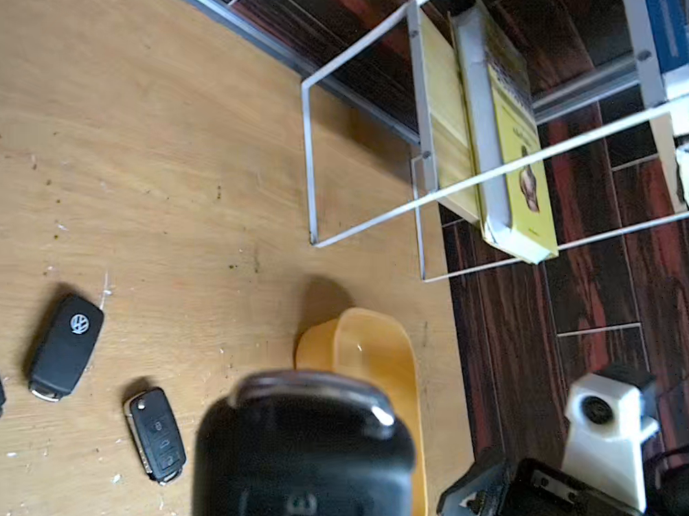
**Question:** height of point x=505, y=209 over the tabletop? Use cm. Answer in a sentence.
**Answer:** It's 19.6 centimeters up.

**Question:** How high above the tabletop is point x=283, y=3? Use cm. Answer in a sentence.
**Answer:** It's 5.3 centimeters up.

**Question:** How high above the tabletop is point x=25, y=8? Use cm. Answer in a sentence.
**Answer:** Its height is 0.0 centimeters.

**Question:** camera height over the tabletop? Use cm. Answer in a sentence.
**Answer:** It's 33.2 centimeters up.

